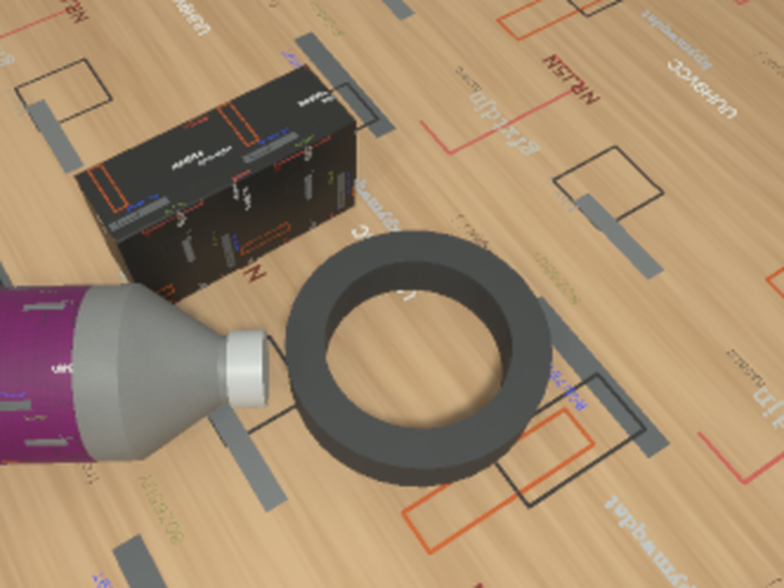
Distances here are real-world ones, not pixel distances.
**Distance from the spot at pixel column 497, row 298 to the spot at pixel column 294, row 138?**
0.11 metres.

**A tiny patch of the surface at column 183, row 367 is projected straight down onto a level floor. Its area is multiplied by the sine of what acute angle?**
50 degrees.

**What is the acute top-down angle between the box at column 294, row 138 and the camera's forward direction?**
50 degrees.

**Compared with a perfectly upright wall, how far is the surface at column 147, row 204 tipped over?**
90 degrees.

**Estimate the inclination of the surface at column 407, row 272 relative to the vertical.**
2 degrees.

